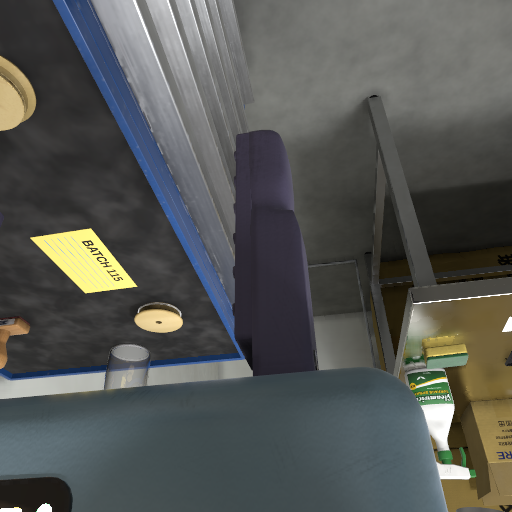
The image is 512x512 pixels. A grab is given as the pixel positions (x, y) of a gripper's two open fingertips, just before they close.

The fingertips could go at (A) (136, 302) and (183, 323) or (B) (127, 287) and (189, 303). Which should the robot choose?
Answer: A

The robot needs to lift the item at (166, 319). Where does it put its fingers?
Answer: [[128, 311], [190, 316]]

